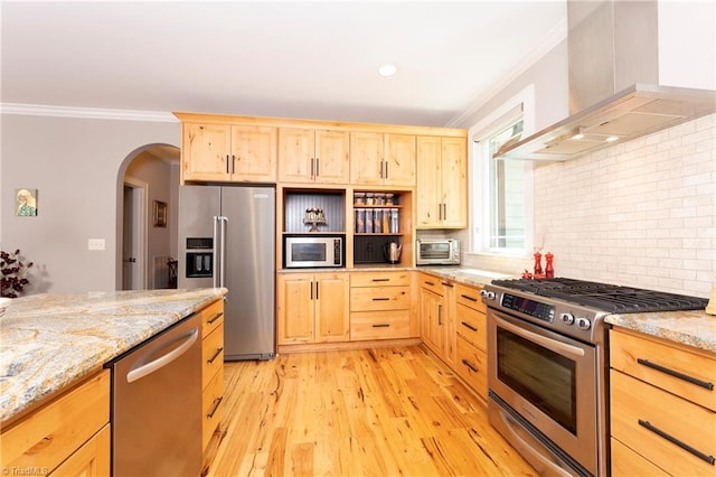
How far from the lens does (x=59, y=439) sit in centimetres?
69

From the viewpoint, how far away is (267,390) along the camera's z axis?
2396 millimetres

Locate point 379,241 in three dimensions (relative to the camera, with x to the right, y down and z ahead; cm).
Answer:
(28, 4, 392)

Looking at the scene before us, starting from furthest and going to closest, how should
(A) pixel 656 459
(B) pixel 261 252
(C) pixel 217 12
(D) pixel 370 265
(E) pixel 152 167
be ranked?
1. (E) pixel 152 167
2. (D) pixel 370 265
3. (B) pixel 261 252
4. (C) pixel 217 12
5. (A) pixel 656 459

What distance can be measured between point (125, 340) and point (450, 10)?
2415 millimetres

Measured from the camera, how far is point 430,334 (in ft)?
10.0

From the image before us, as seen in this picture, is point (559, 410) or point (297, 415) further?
point (297, 415)

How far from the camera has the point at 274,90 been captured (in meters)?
2.99

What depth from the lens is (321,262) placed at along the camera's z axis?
11.0 ft

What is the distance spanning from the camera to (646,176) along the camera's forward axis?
167cm

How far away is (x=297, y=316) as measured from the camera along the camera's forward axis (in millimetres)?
3154

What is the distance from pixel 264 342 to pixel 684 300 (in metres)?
3.00

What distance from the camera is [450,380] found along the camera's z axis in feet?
8.33

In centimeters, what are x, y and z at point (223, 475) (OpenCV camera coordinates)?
(-67, 118, 152)

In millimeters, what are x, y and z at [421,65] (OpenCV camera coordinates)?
(534, -1460, 2584)

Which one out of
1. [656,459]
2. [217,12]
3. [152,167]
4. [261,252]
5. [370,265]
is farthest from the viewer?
[152,167]

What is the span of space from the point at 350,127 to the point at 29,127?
354 centimetres

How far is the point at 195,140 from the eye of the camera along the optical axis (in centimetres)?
310

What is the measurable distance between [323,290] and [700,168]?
2.78 meters

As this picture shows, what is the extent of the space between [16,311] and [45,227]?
3.07 meters

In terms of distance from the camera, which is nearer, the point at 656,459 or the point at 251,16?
the point at 656,459

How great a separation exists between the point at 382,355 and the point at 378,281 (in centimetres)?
75
